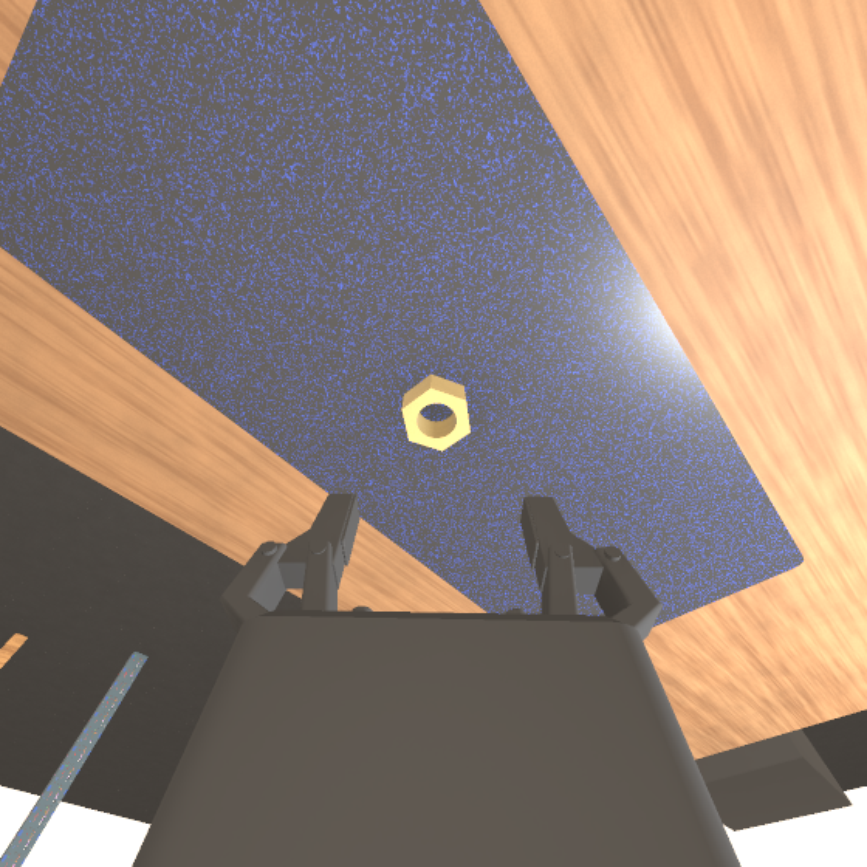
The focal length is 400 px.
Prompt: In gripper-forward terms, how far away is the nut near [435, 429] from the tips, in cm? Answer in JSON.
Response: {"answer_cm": 10.8}

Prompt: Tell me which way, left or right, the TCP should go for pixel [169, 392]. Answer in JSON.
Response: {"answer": "left"}

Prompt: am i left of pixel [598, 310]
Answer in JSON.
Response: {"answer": true}

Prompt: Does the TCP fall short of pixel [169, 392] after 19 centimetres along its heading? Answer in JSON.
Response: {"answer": false}

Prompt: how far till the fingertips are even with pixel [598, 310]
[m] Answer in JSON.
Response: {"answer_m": 0.120}

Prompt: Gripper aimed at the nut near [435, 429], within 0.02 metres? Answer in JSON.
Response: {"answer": false}

